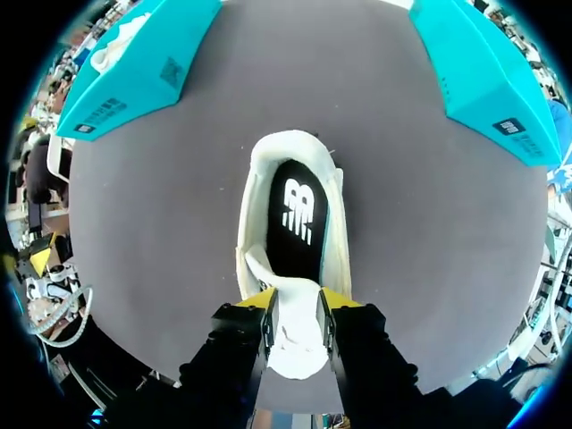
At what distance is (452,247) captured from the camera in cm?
20.9

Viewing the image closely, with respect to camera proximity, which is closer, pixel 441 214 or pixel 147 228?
pixel 441 214

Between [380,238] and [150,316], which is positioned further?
[150,316]

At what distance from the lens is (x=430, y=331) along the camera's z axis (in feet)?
0.743

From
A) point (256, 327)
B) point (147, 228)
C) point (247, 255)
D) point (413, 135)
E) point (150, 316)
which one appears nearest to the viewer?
point (256, 327)

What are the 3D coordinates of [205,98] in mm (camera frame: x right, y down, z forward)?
(-133, -172, 202)

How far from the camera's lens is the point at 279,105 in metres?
0.200

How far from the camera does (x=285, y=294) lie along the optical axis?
119mm

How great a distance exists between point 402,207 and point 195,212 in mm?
264

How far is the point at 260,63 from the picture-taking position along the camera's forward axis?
193 millimetres

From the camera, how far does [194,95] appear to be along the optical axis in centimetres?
20.1

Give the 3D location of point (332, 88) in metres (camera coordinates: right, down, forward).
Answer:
(0.043, -0.168, 0.194)

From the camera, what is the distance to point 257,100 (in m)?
0.200

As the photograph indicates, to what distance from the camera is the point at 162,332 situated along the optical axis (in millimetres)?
254

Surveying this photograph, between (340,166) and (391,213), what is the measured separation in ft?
0.274

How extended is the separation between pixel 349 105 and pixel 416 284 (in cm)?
25.7

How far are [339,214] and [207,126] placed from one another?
20.9 centimetres

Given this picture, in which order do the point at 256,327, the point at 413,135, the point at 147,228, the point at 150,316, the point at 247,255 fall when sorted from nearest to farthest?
the point at 256,327 < the point at 247,255 < the point at 413,135 < the point at 147,228 < the point at 150,316

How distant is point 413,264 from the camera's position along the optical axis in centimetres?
21.5

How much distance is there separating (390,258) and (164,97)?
0.389m

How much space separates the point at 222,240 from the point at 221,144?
0.122 metres

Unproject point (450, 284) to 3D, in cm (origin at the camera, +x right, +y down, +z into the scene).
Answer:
(24.1, 10.4, 21.6)

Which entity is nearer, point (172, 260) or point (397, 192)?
point (397, 192)
